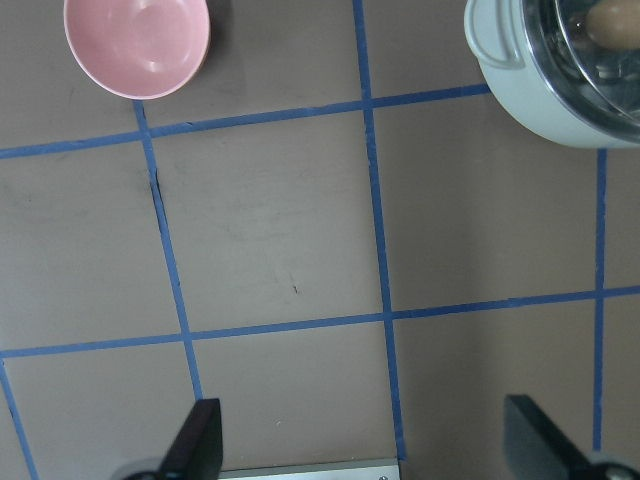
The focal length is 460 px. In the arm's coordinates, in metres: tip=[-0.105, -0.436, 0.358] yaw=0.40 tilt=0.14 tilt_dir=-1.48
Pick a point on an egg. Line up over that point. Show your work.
Egg: pixel (612, 19)
Where the gripper would land: (347, 217)
Offset right in the picture ≈ 0.228 m
Offset up in the picture ≈ 0.184 m
Picture right, in the arm's axes = (cos(yaw), sin(yaw)) = (cos(0.40), sin(0.40)) = (0.921, 0.389)
Picture up, in the arm's axes = (-sin(yaw), cos(yaw)) = (-0.389, 0.921)
Move = offset right × picture right + offset up × picture up = 0.228 × (0.921, 0.389) + 0.184 × (-0.389, 0.921) = (0.138, 0.258) m
Goal = tip + move = (-0.105, -0.436) + (0.138, 0.258) = (0.033, -0.178) m
Distance to move = √(0.138² + 0.258²) = 0.293 m
Already lined up (within 0.02 m)? 0.293 ≥ 0.02, so no
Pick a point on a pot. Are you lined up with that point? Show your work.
Pot: pixel (567, 87)
Where the gripper would land: (347, 217)
Offset right in the picture ≈ 0.167 m
Offset up in the picture ≈ 0.124 m
Picture right, in the arm's axes = (cos(yaw), sin(yaw)) = (cos(0.40), sin(0.40)) = (0.921, 0.389)
Picture up, in the arm's axes = (-sin(yaw), cos(yaw)) = (-0.389, 0.921)
Move = offset right × picture right + offset up × picture up = 0.167 × (0.921, 0.389) + 0.124 × (-0.389, 0.921) = (0.106, 0.179) m
Goal = tip + move = (-0.105, -0.436) + (0.106, 0.179) = (0.001, -0.257) m
Distance to move = √(0.106² + 0.179²) = 0.208 m
Lined up (within 0.02 m)? 0.208 ≥ 0.02, so no
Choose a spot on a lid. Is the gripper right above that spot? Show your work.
Lid: pixel (583, 40)
Where the gripper would land: (347, 217)
Offset right in the picture ≈ 0.215 m
Offset up in the picture ≈ 0.171 m
Picture right, in the arm's axes = (cos(yaw), sin(yaw)) = (cos(0.40), sin(0.40)) = (0.921, 0.389)
Picture up, in the arm's axes = (-sin(yaw), cos(yaw)) = (-0.389, 0.921)
Move = offset right × picture right + offset up × picture up = 0.215 × (0.921, 0.389) + 0.171 × (-0.389, 0.921) = (0.131, 0.241) m
Goal = tip + move = (-0.105, -0.436) + (0.131, 0.241) = (0.026, -0.195) m
Distance to move = √(0.131² + 0.241²) = 0.274 m
Lined up (within 0.02 m)? 0.274 ≥ 0.02, so no
